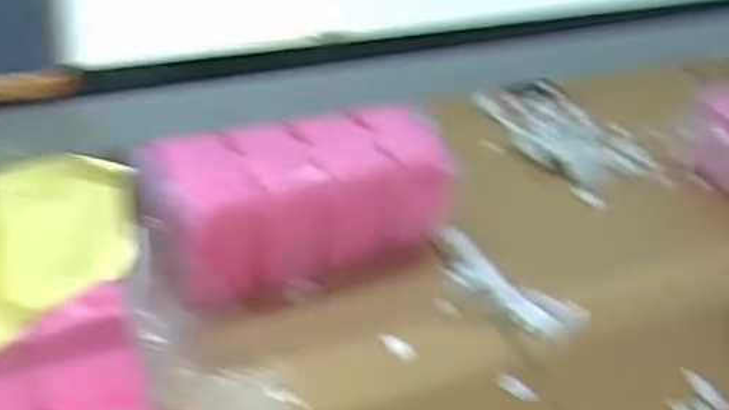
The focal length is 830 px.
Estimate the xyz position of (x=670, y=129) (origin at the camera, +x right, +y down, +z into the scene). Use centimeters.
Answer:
(37.8, -9.3, 105.9)

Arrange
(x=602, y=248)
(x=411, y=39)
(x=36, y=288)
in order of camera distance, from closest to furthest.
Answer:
(x=36, y=288), (x=411, y=39), (x=602, y=248)

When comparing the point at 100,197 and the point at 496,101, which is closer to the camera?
the point at 100,197

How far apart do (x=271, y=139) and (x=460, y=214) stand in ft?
1.031

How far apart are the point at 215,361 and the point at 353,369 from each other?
14.6 cm

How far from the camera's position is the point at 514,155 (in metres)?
1.053

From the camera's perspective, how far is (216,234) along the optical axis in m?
0.827

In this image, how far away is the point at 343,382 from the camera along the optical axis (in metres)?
0.837

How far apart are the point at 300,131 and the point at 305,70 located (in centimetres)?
44.5

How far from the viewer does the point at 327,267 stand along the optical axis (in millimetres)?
899

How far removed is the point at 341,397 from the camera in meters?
0.828

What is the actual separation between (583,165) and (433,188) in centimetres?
26.0

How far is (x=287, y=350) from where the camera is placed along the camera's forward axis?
86.4 cm

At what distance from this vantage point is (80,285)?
41.1 centimetres

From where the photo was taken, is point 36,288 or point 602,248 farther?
point 602,248

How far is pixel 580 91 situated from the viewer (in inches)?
45.48

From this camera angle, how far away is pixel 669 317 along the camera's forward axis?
89.0 centimetres

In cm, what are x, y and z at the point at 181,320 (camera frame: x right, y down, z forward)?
(-19.9, 12.5, 88.4)

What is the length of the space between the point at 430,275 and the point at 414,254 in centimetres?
3.4

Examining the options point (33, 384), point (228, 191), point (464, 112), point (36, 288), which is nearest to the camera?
point (36, 288)

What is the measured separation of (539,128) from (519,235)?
0.553ft

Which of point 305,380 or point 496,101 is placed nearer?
point 305,380

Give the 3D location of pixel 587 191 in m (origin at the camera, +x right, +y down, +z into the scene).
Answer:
(0.274, -0.017, 1.045)
